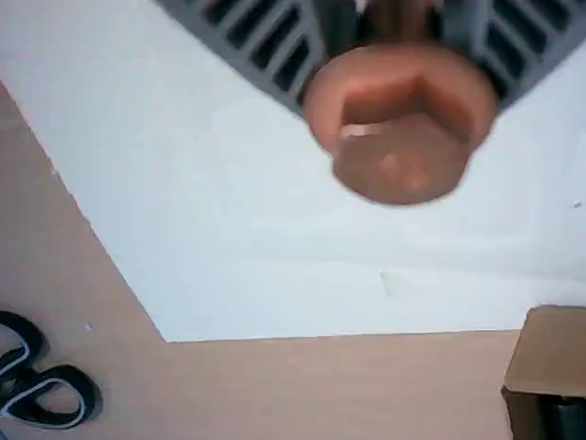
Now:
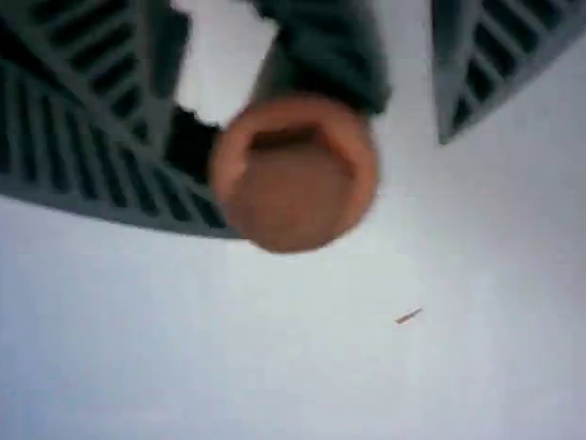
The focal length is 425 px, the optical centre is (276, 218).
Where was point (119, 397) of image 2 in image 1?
out of view
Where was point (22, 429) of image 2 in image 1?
out of view
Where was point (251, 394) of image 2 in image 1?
out of view
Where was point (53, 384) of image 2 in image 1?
out of view
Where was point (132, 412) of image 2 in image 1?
out of view
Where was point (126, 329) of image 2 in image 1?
out of view
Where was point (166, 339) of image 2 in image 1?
out of view
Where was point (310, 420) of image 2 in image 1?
out of view
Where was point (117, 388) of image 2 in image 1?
out of view
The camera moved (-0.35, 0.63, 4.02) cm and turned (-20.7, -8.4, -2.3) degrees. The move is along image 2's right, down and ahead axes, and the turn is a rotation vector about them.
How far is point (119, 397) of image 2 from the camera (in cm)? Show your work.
In image 1: out of view, so can't triangulate
Estimated depth ≈ 18.0 cm
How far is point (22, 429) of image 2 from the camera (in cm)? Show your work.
In image 1: out of view, so can't triangulate
Estimated depth ≈ 16.8 cm
